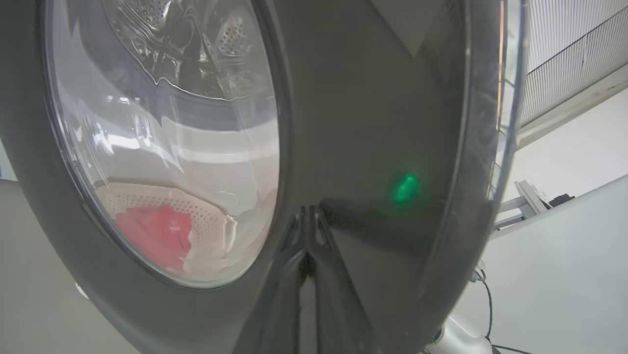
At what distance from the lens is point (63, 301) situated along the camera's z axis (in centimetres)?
42.3

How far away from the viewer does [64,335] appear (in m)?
0.394

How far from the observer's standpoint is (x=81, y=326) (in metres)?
0.421
